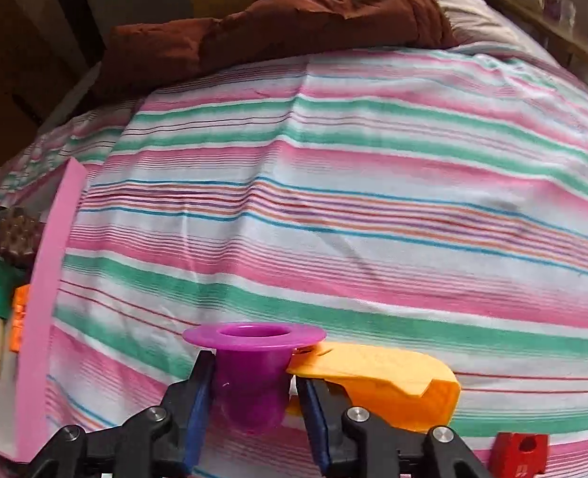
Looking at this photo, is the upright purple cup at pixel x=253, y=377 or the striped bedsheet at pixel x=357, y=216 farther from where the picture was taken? the striped bedsheet
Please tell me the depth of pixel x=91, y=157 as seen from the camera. 28.4 cm
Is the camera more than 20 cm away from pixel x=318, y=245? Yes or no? no
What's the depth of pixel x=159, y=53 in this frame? 27.6 cm
